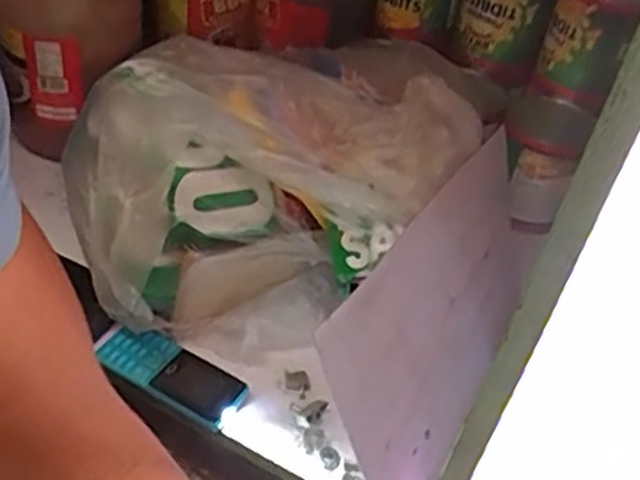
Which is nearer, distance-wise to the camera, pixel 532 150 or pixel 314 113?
pixel 314 113

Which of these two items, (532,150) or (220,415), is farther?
(532,150)

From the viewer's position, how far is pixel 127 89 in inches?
22.93

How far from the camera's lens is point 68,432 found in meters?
0.301

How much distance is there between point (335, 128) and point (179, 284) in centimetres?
17.5

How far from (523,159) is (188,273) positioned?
0.396 metres

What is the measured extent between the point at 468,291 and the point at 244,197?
0.200 metres

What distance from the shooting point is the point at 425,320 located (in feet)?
1.876

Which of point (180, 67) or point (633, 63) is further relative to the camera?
point (180, 67)

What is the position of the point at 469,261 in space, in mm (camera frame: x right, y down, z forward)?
(124, 18, 633)

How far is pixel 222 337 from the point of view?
0.662 meters

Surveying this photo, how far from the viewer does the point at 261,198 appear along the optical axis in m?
0.606

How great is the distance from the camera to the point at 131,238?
1.760ft

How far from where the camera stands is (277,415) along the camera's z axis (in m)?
0.620

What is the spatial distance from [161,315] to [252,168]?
0.506 feet

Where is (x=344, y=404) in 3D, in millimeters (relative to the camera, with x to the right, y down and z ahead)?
(15, 106, 489)

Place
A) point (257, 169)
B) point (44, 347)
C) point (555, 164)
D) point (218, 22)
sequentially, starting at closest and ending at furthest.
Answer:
point (44, 347), point (257, 169), point (555, 164), point (218, 22)

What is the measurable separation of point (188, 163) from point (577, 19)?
44.9cm

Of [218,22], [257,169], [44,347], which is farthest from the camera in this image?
[218,22]

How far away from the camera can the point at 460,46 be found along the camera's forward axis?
2.928 ft

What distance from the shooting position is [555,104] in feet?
2.802

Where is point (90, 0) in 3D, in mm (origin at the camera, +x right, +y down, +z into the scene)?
(-230, -240, 753)

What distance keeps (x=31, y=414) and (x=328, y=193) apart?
0.318 m
